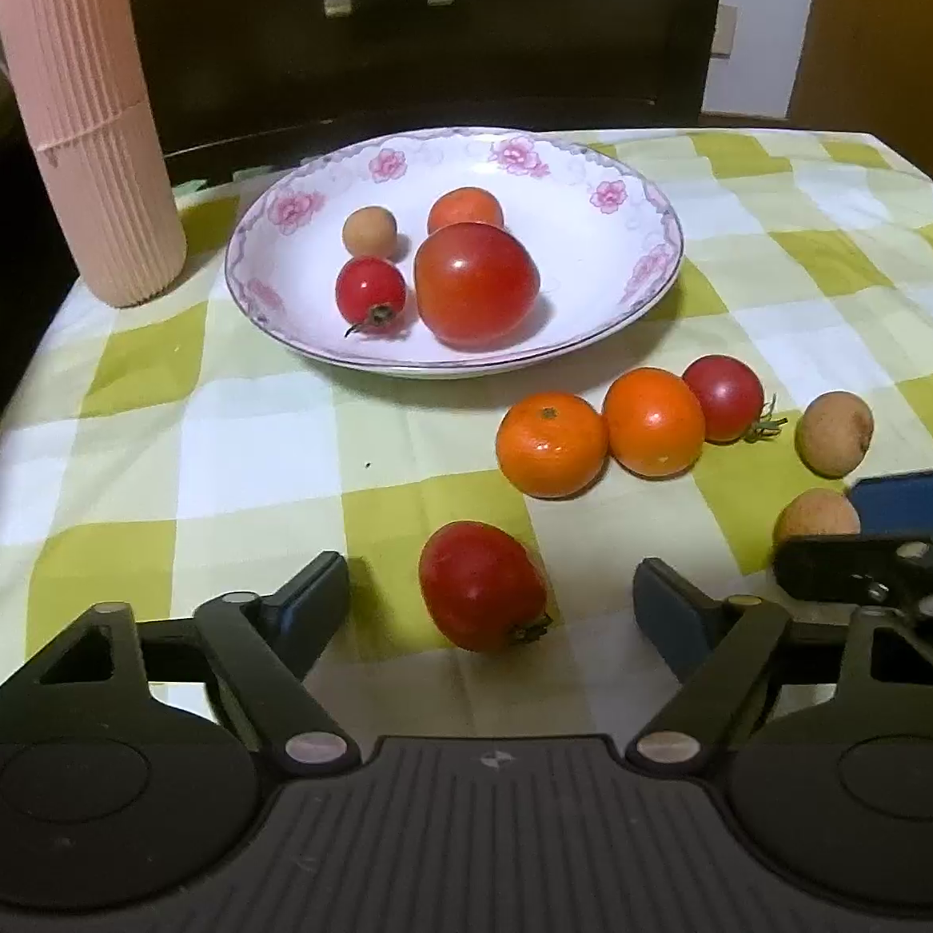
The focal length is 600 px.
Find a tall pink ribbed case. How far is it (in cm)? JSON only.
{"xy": [88, 109], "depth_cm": 17.2}
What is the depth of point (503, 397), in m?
0.208
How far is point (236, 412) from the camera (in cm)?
20.3
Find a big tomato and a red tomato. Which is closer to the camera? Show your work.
Big tomato: at (475, 286), depth ~ 19.0 cm
Red tomato: at (484, 585), depth ~ 13.8 cm
Comparison: 13.8 < 19.0
Answer: red tomato
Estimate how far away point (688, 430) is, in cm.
17.4
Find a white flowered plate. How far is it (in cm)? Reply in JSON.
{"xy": [642, 213], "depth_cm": 24.2}
